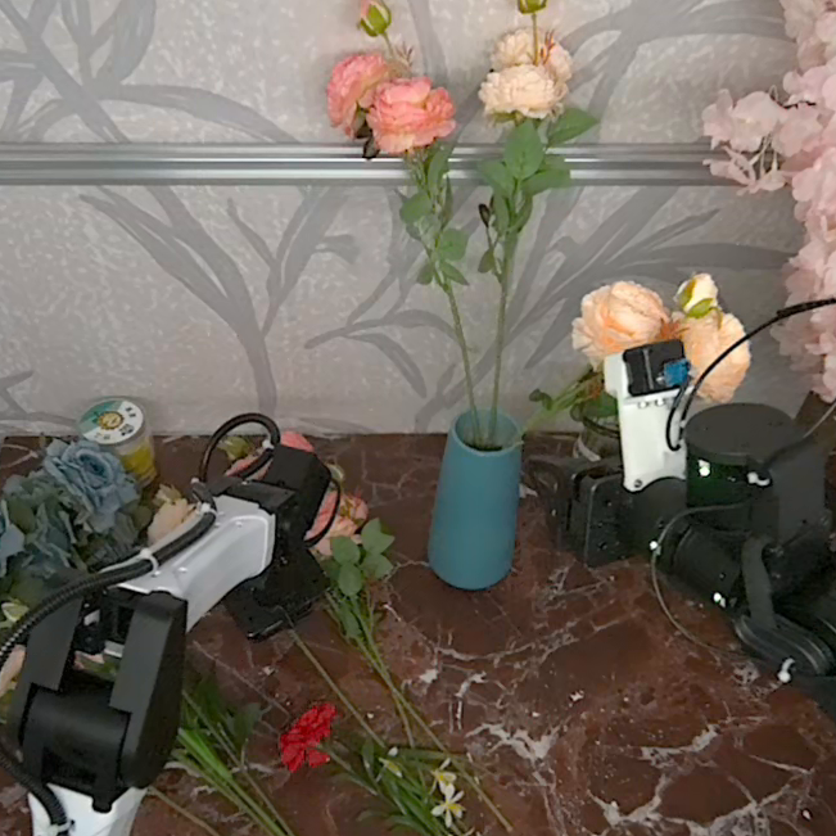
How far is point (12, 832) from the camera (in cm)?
90.1
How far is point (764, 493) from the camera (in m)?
0.496
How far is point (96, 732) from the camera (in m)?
0.590
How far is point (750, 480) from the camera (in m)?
0.499
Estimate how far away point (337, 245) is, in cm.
106.2
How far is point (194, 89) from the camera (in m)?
0.924
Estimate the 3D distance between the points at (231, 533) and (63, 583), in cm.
15.2
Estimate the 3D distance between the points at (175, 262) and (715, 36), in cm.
60.1
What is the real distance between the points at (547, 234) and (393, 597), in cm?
44.2
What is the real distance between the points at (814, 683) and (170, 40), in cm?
79.3
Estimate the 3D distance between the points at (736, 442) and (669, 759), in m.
0.534
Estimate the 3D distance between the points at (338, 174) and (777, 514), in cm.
64.4
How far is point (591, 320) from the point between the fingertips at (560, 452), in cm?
11.8
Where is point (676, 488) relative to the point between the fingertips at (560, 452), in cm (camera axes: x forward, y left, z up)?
-11.0, -5.3, -3.1
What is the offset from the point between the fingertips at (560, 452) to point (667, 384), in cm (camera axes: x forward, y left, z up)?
-12.2, -4.4, 3.3
